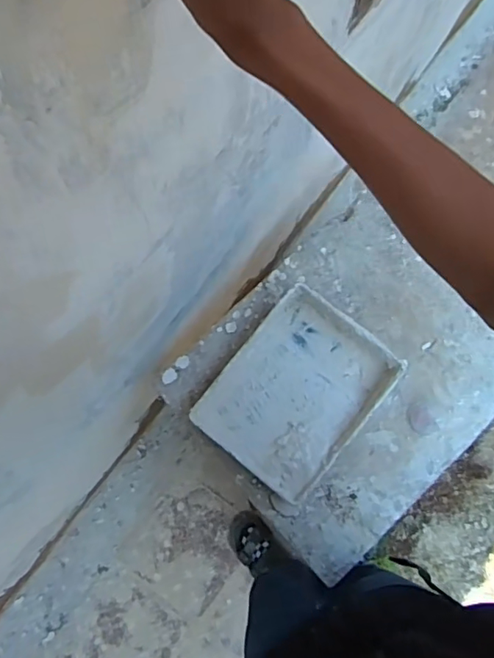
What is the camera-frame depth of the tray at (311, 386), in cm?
106.8
